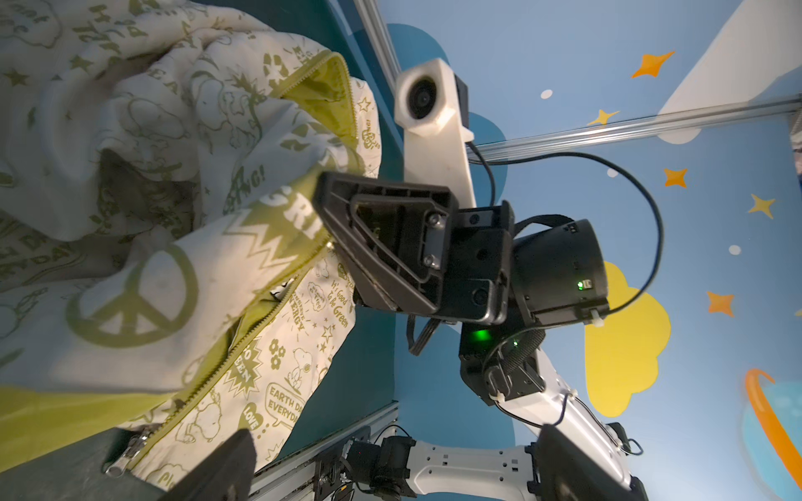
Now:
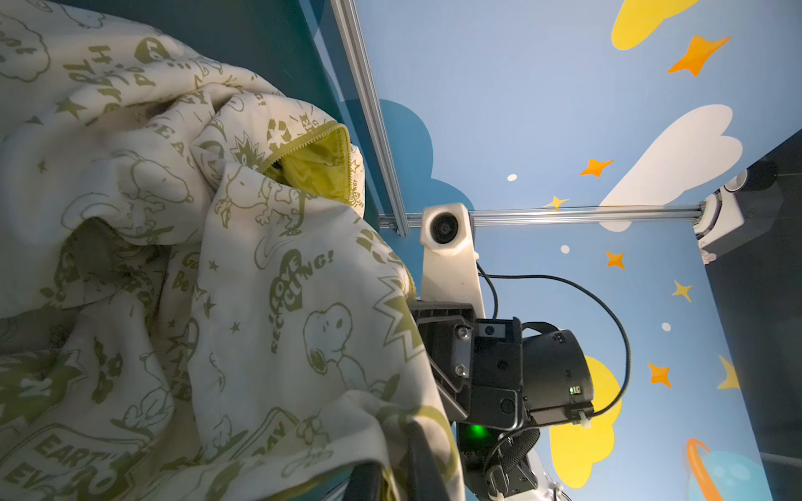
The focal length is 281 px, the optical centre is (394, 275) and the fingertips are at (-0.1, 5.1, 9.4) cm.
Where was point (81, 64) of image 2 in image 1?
[87, 26]
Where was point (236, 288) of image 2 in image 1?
[219, 206]
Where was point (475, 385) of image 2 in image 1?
[448, 278]
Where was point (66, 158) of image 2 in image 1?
[86, 108]
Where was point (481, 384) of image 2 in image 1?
[456, 277]
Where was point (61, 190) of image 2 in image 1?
[85, 135]
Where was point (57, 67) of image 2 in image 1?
[68, 31]
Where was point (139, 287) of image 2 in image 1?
[172, 224]
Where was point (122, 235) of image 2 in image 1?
[139, 171]
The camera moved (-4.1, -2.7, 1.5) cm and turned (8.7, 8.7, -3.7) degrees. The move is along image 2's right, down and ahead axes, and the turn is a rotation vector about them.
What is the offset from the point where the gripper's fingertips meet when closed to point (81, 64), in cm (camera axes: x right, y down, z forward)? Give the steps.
Match in image 1: (87, 26)
Lens distortion: small, but non-square pixels can throw off triangulation
Depth ≈ 15.6 cm
Right of the camera ≈ -17.3 cm
Down from the camera ≈ -11.0 cm
From the fingertips = (right, down, depth) − fingertips = (-17.3, -11.0, 15.6) − (-0.1, 5.1, 9.4) = (-17.2, -16.1, 6.2) cm
Between the fingers? no
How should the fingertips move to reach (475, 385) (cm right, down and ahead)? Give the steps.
Match in image 1: (448, 278)
Lens distortion: small
Corrected for the turn = (448, 278) rotated by (-8.7, -8.7, 3.7) degrees = (403, 323)
Disparity in x = 403 − 475 = -72 px
Pixels from centre = 403 − 394 = 9 px
Depth = (focal length × move right − pixels from centre × move ahead) / disparity = (281 × (-4.1) − 9 × 1.5) / (-72) = (-1152.1 − 13.5) / (-72) = -1165.6 / (-72) = 16.2 cm
Right of the camera ≈ 4.6 cm
Down from the camera ≈ 5.9 cm
From the fingertips = (right, down, depth) − fingertips = (4.6, 5.9, 16.2) − (-0.1, 5.1, 9.4) = (4.7, 0.8, 6.8) cm
Between the fingers? no
